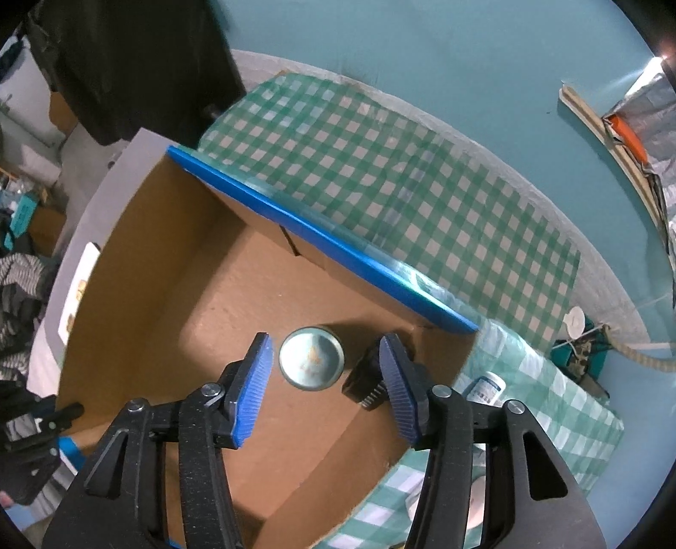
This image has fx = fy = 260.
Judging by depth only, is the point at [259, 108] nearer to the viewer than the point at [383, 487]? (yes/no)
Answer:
No
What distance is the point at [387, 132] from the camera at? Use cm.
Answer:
62.6
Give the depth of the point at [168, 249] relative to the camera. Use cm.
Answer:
19.2
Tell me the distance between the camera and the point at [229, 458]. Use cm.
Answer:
19.9
